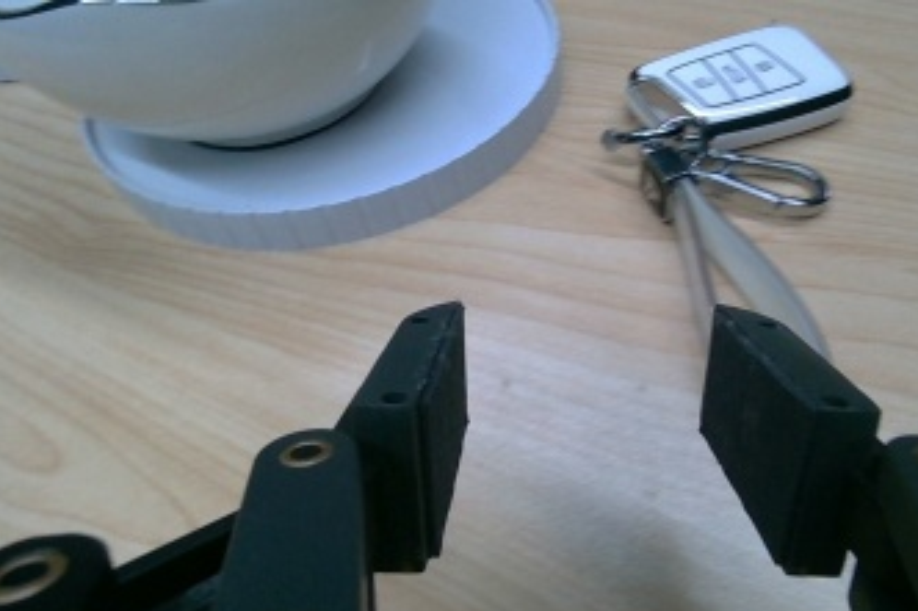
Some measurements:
- What is the length of the white car key fob at its widest or tallest, whichever is longer? Spell it out.
- Seven centimetres.
- Determine whether the white bowl or the white car key fob is closer to the camera.
- The white bowl.
- Now find how far the white car key fob near column 756, row 84 is from the white bowl near column 222, row 73. Spell it out.
- Fifteen centimetres.
